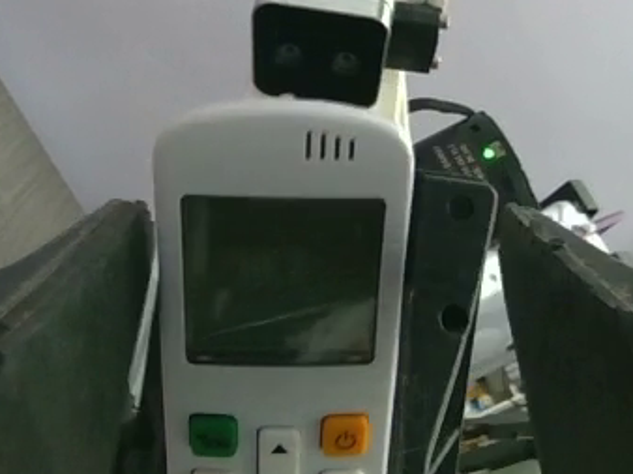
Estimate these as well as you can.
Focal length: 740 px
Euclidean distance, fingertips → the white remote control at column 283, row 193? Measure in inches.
0.6 in
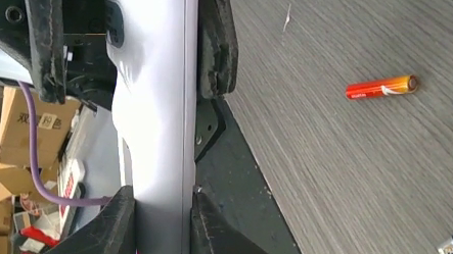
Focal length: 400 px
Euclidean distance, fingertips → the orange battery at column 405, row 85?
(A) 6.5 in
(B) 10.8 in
A
